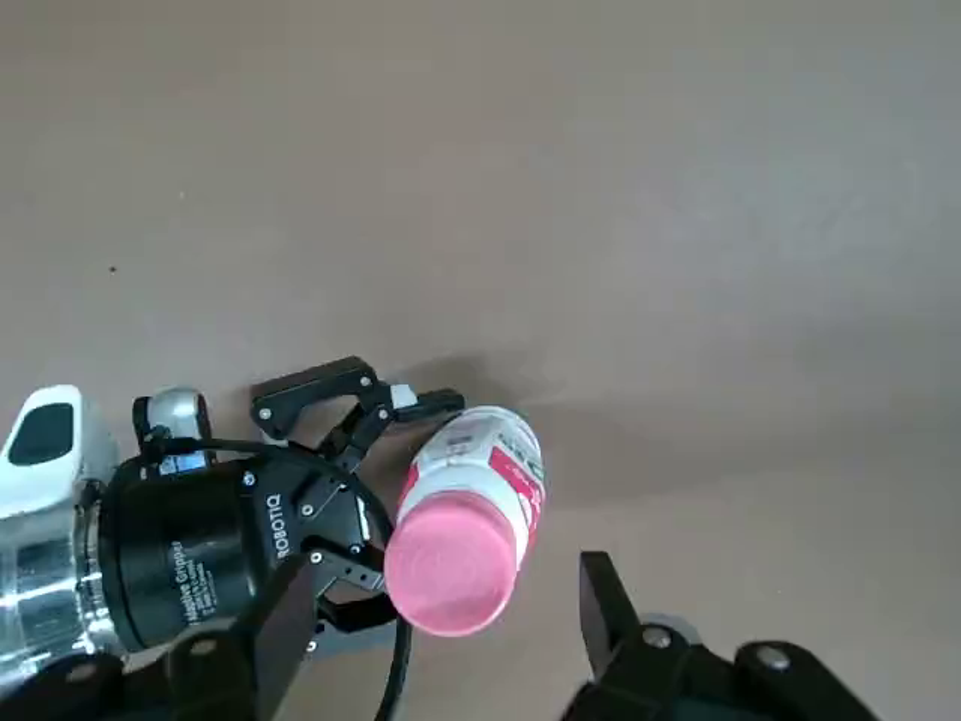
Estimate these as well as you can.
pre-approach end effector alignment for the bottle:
5 millimeters to the right and 9 millimeters up.
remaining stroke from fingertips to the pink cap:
12 millimeters.
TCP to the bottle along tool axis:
26 millimeters.
